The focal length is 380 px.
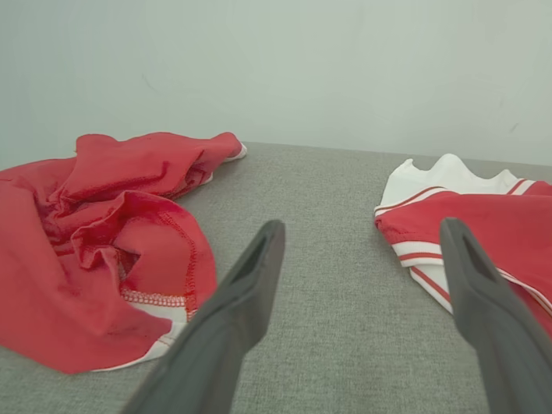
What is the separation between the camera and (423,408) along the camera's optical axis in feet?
0.57

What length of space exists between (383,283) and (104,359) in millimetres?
163

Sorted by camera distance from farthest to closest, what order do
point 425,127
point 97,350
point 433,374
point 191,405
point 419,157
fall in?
point 425,127
point 419,157
point 97,350
point 433,374
point 191,405

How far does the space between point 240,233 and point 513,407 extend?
0.832ft

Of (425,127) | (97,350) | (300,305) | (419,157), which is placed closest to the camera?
(97,350)

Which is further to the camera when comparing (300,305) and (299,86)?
(299,86)

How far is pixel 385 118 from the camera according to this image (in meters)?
0.59

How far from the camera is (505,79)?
52.4 cm

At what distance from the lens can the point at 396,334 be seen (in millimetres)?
209

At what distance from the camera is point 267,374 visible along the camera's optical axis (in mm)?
201

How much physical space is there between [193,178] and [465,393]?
26.8cm

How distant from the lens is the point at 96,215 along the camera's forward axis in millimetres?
293

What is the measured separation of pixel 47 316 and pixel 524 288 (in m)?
0.27

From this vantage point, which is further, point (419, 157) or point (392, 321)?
point (419, 157)

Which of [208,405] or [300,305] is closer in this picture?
[208,405]

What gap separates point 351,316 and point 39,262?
0.18 m

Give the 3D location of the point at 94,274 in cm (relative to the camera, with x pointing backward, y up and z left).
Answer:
(-24.2, -4.0, 10.3)

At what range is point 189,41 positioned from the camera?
598 mm

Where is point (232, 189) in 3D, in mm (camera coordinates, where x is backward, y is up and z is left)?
(-362, 16, 37)

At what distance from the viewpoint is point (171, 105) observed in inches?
25.63

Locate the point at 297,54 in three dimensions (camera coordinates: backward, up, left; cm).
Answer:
(-57.3, 22.7, -3.4)

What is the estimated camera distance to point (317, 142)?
629 millimetres
